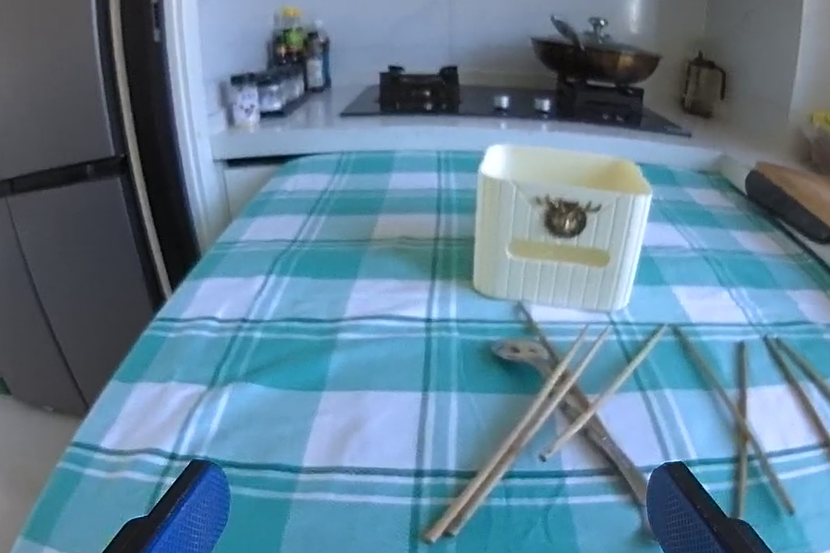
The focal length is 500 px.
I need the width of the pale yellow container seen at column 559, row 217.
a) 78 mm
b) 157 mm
b) 157 mm
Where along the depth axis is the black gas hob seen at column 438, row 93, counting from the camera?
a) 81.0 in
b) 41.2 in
b) 41.2 in
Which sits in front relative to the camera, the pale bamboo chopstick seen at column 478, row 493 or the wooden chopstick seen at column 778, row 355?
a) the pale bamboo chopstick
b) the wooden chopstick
a) the pale bamboo chopstick
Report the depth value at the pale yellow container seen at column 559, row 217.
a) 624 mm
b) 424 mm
b) 424 mm
